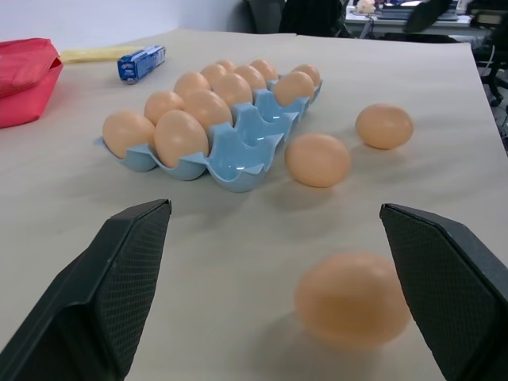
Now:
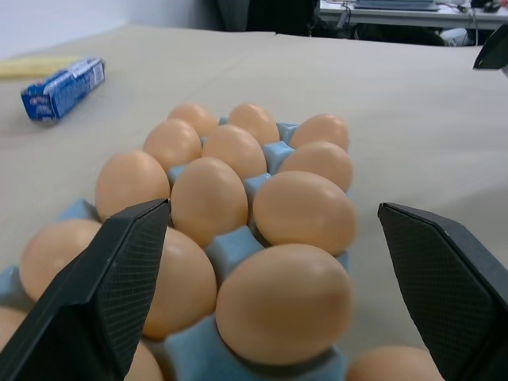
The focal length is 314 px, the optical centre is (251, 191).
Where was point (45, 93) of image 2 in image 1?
[132, 61]
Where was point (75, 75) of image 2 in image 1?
[148, 53]
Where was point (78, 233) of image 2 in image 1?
[171, 99]
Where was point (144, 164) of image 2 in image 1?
[200, 82]
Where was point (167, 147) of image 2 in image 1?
[212, 80]
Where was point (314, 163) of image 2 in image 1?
[294, 85]
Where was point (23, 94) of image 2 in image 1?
[118, 61]
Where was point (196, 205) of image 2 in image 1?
[227, 97]
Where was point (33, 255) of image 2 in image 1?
[150, 107]
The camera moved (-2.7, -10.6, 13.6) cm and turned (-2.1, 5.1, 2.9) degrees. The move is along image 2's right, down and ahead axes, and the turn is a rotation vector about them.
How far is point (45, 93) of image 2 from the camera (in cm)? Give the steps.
Match in image 1: (132, 61)
Lens distortion: small
Corrected for the turn = (132, 61) rotated by (2.1, -5.1, -2.9) degrees = (89, 49)
Disparity in x = 89 - 45 = 44 px
Pixels from centre = 89 - 251 = -162 px
Depth = (focal length * move right - pixels from centre * move ahead) / disparity = (314 * (-2.7) - (-162) * 13.6) / 44 = (-847.8 - (-2203.2)) / 44 = 1355.4 / 44 = 30.8 cm
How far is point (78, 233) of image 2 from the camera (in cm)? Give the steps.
Match in image 1: (171, 99)
Lens distortion: small
Corrected for the turn = (171, 99) rotated by (2.1, -5.1, -2.9) degrees = (134, 89)
Disparity in y = 89 - 233 = -144 px
Pixels from centre = 89 - 191 = -102 px
Depth = (focal length * move down - pixels from centre * move ahead) / disparity = (314 * (-10.6) - (-102) * 13.6) / (-144) = (-3328.4 - (-1387.2)) / (-144) = -1941.2 / (-144) = 13.5 cm
